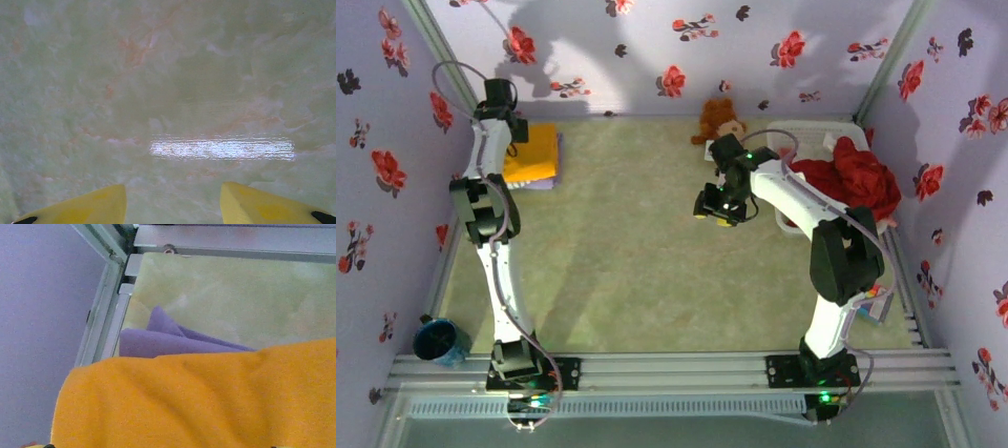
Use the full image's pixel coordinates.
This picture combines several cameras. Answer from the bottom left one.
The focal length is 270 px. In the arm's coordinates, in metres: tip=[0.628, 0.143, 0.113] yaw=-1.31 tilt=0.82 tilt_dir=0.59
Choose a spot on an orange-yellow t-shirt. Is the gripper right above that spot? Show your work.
Orange-yellow t-shirt: at (212, 400)
Where the gripper would land: (184, 440)
Error right in the picture: about 0.013 m
Error up in the picture: about 0.019 m
Picture right, in the arm's axes = (cos(yaw), sin(yaw)) = (cos(-1.31), sin(-1.31)) = (0.258, -0.966)
Picture up, in the arm's axes = (-sin(yaw), cos(yaw)) = (0.966, 0.258)
Move = error right * picture right + error up * picture up = 0.013 * (0.258, -0.966) + 0.019 * (0.966, 0.258) = (0.022, -0.008) m
Target = tip + move = (0.628, 0.143) + (0.022, -0.008) = (0.650, 0.135) m
Length of the move = sqrt(0.022^2 + (-0.008)^2) = 0.023 m
Lined up (within 0.02 m)? 0.023 >= 0.02, so no
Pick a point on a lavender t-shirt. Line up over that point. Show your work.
Lavender t-shirt: at (158, 338)
Where the gripper would land: (184, 440)
Error right in the picture: about -0.023 m
Error up in the picture: about 0.061 m
Picture right, in the arm's axes = (cos(yaw), sin(yaw)) = (cos(-1.31), sin(-1.31)) = (0.258, -0.966)
Picture up, in the arm's axes = (-sin(yaw), cos(yaw)) = (0.966, 0.258)
Move = error right * picture right + error up * picture up = -0.023 * (0.258, -0.966) + 0.061 * (0.966, 0.258) = (0.053, 0.038) m
Target = tip + move = (0.628, 0.143) + (0.053, 0.038) = (0.681, 0.181) m
Length of the move = sqrt(0.053^2 + 0.038^2) = 0.065 m
Lined up before moving (within 0.02 m)? 0.065 >= 0.02, so no
